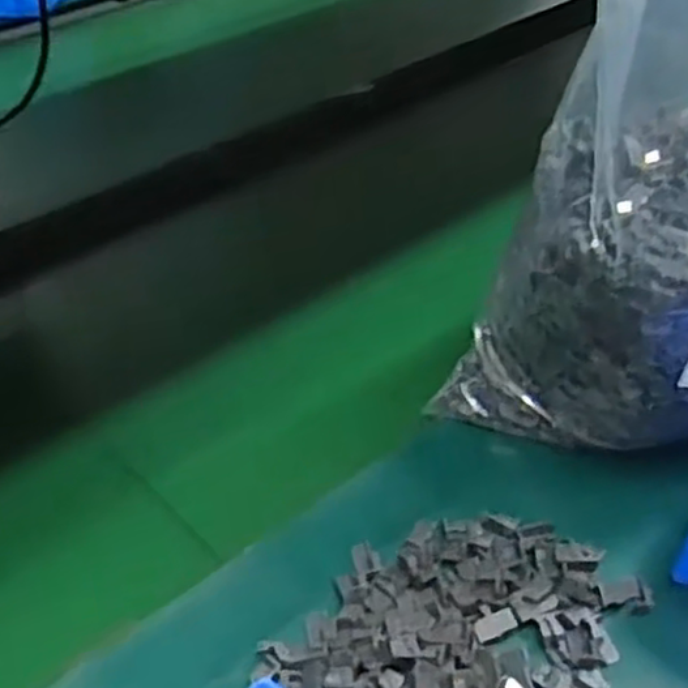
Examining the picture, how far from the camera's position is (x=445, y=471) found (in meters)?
0.509

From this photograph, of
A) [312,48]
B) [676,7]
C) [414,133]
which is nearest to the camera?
[676,7]

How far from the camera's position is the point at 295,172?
0.713m

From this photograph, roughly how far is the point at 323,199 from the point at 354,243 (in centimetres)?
4.2

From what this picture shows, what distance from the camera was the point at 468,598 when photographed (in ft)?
1.409

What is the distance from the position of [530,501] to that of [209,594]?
17.8cm

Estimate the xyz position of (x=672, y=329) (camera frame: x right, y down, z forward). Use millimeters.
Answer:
(151, -6, 420)

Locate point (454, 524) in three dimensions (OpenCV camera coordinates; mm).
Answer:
(57, 93, 465)

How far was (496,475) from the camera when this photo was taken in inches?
20.03

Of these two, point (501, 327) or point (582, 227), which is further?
point (501, 327)

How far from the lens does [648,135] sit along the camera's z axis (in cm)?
47.3

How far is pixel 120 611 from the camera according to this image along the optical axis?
428 millimetres

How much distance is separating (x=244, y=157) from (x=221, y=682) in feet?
1.401

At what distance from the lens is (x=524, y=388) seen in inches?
19.70

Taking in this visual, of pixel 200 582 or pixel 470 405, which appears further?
pixel 470 405

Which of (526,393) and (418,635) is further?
(526,393)

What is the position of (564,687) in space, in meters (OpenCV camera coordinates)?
(0.099, 0.154, 0.400)

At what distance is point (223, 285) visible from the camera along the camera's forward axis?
70.9cm

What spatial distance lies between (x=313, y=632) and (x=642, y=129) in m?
0.300

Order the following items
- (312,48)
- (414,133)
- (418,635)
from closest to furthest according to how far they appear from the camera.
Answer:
(418,635) < (414,133) < (312,48)

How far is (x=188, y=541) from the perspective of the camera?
1.516 feet

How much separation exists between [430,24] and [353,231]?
33.1cm
